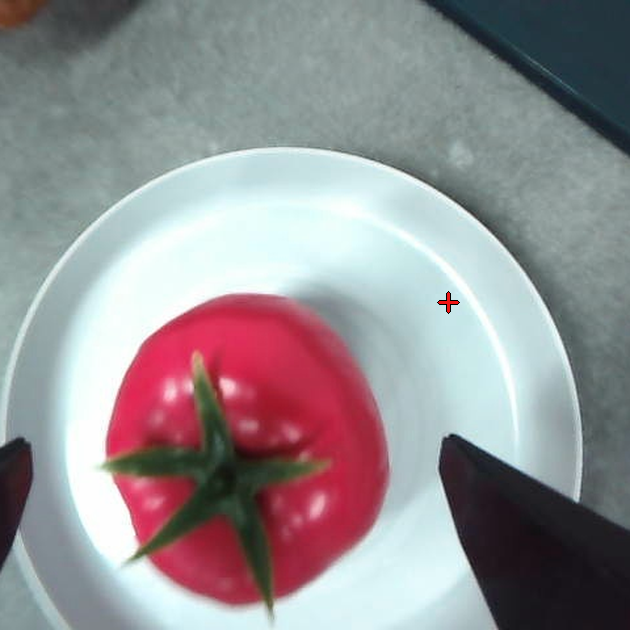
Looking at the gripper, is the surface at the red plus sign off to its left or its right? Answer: right
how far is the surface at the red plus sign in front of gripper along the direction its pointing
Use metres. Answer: 0.078
